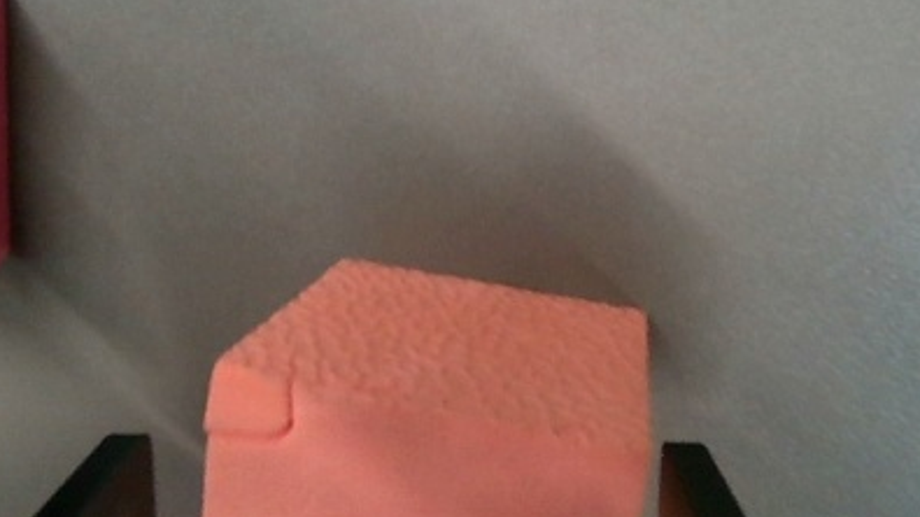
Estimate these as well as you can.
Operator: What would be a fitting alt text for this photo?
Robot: A textured, salmon-coloured block sits between two dark gripper tips on a grey surface.
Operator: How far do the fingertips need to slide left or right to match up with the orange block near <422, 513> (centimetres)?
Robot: right 0.5cm
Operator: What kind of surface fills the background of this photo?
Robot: It is a plain grey surface with soft shadows across it.
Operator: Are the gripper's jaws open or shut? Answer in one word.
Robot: Open
